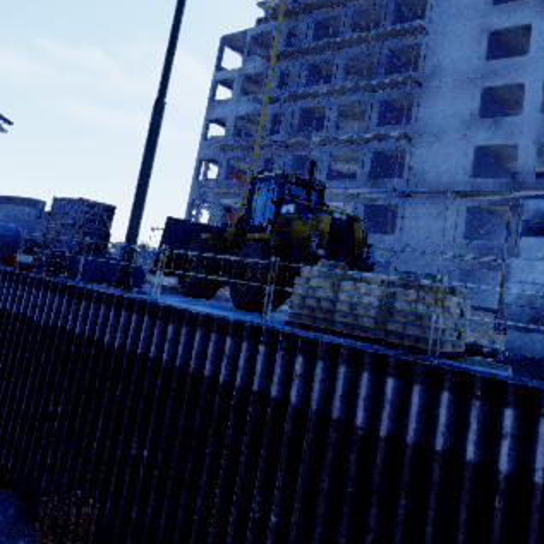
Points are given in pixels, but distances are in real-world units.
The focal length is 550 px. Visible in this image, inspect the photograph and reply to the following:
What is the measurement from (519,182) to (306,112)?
68.0ft

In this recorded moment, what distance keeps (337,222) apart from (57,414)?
9.11 metres

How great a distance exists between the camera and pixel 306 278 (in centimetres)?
1212

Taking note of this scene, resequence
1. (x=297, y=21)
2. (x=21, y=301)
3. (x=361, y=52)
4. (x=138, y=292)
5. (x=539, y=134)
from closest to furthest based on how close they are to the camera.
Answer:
(x=138, y=292), (x=21, y=301), (x=539, y=134), (x=361, y=52), (x=297, y=21)

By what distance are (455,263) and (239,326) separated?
25.0 metres

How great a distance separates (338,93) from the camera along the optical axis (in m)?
41.4

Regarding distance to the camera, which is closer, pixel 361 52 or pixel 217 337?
pixel 217 337

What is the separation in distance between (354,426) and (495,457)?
96.7 inches

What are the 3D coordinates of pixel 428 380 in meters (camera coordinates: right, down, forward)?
(2.53, 1.70, 8.74)

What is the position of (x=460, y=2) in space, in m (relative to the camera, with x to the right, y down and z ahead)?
(13.22, -18.91, 35.37)

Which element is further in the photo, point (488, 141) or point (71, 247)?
point (488, 141)

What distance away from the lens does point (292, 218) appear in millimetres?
15350

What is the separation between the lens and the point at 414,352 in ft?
33.1

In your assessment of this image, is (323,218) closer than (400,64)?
Yes

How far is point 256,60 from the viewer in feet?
153

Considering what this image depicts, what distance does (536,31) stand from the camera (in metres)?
31.4

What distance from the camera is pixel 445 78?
35542 mm

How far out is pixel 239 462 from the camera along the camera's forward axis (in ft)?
37.5

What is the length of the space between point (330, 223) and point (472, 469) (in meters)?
7.68

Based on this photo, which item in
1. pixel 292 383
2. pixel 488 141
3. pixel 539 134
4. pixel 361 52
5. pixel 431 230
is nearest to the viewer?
pixel 292 383

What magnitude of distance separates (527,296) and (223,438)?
22.1ft

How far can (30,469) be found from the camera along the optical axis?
16.7 m

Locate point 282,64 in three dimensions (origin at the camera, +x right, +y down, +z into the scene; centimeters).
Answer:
(103, -1841, 4703)
